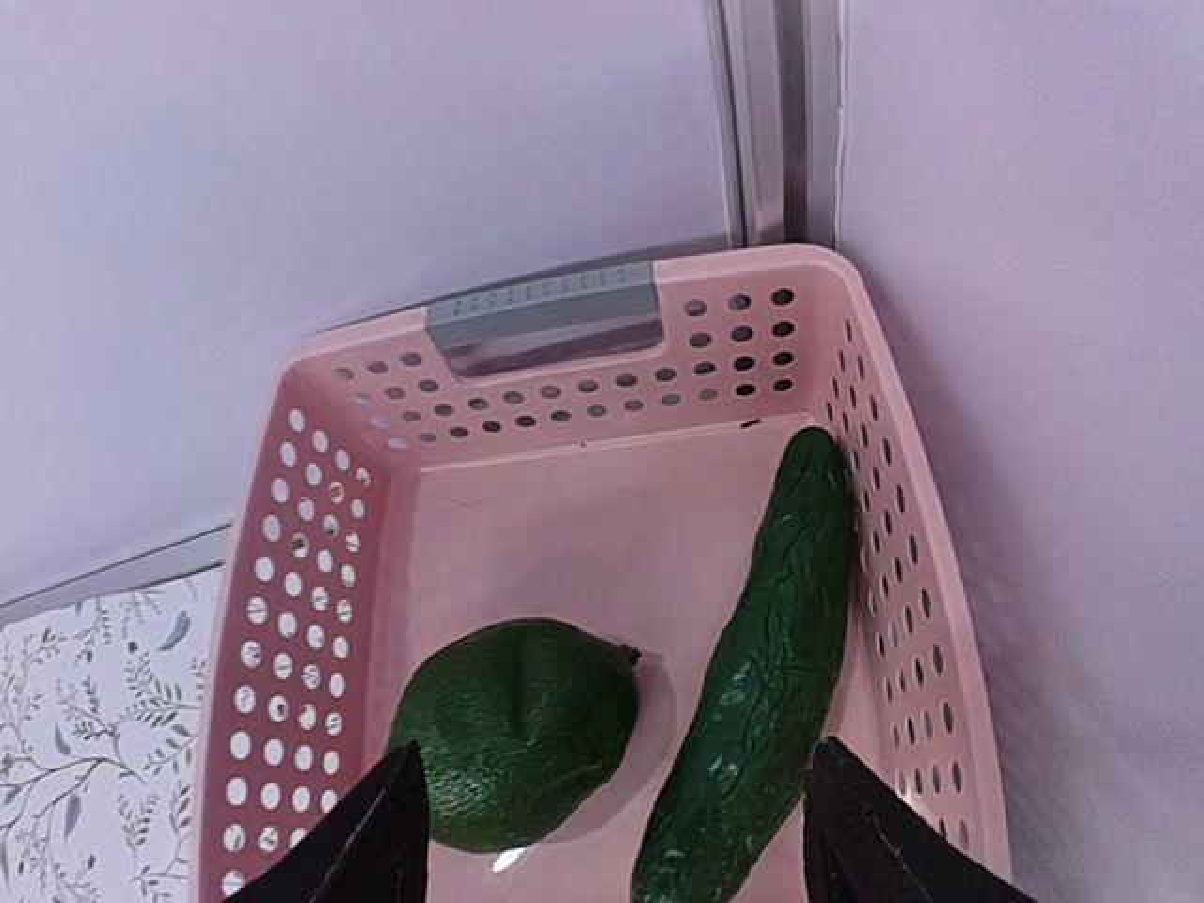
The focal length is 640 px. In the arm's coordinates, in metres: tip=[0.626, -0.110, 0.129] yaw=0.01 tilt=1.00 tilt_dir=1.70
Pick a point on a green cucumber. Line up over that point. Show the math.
Green cucumber: pixel (738, 779)
Going straight down, the gripper lands at: (670, 785)
Gap right in the picture ≈ 0.019 m
Gap up in the picture ≈ 0.000 m
Picture right, in the arm's axes = (cos(yaw), sin(yaw)) = (cos(0.01), sin(0.01)) = (1.000, 0.010)
Picture up, in the arm's axes = (-sin(yaw), cos(yaw)) = (-0.010, 1.000)
Move = gap right * picture right + gap up * picture up = 0.019 * (1.000, 0.010) + 0.000 * (-0.010, 1.000) = (0.019, 0.000) m
Goal = tip + move = (0.626, -0.110) + (0.019, 0.000) = (0.645, -0.110) m
Distance to move = sqrt(0.019^2 + 0.000^2) = 0.019 m
Lined up already (within 0.02 m)? 0.019 < 0.02, so yes
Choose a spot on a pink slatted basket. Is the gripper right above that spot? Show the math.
Pink slatted basket: pixel (427, 503)
Going straight down, the gripper lands at: (670, 785)
Gap right in the picture ≈ -0.102 m
Gap up in the picture ≈ 0.118 m
Picture right, in the arm's axes = (cos(yaw), sin(yaw)) = (cos(0.01), sin(0.01)) = (1.000, 0.010)
Picture up, in the arm's axes = (-sin(yaw), cos(yaw)) = (-0.010, 1.000)
Move = gap right * picture right + gap up * picture up = -0.102 * (1.000, 0.010) + 0.118 * (-0.010, 1.000) = (-0.103, 0.117) m
Goal = tip + move = (0.626, -0.110) + (-0.103, 0.117) = (0.523, 0.007) m
Distance to move = sqrt((-0.103)^2 + 0.117^2) = 0.156 m
Lined up (within 0.02 m)? 0.156 >= 0.02, so no
